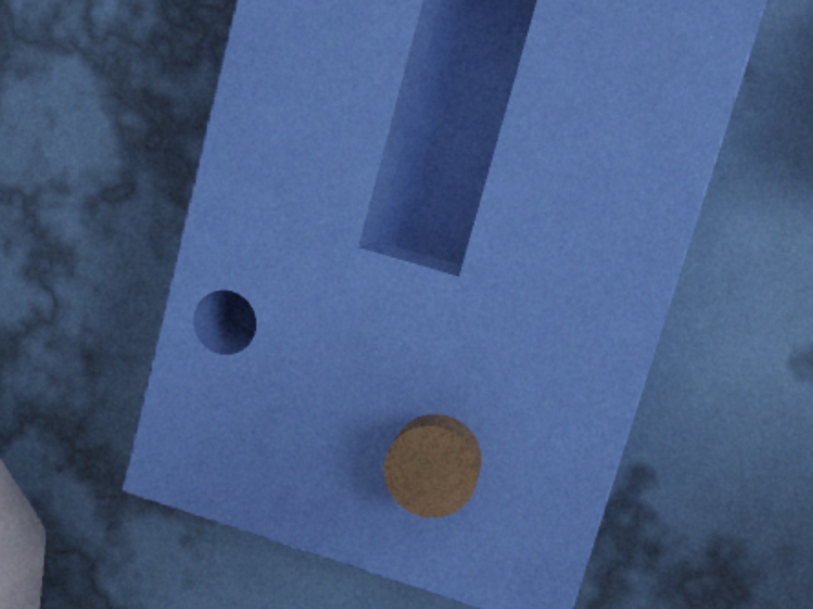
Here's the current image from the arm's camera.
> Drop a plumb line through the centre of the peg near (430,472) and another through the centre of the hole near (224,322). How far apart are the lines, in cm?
roughly 4.5 cm
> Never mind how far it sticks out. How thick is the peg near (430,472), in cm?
roughly 1.6 cm
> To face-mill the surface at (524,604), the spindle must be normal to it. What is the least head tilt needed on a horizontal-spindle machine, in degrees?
roughly 90 degrees
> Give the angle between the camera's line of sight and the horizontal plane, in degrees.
roughly 78 degrees
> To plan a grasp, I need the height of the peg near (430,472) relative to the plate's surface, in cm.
roughly 0.9 cm
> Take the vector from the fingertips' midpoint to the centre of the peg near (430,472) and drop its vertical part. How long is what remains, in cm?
roughly 1.7 cm
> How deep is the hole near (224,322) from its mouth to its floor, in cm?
roughly 1.8 cm
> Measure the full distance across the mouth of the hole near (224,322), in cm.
roughly 1.2 cm
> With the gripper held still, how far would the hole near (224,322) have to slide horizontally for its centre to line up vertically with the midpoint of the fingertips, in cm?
roughly 4.5 cm
